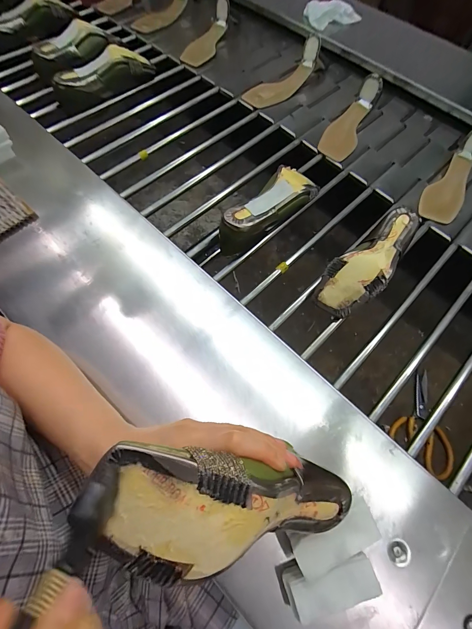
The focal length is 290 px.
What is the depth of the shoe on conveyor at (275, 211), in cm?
52.2
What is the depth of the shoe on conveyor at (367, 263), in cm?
48.4
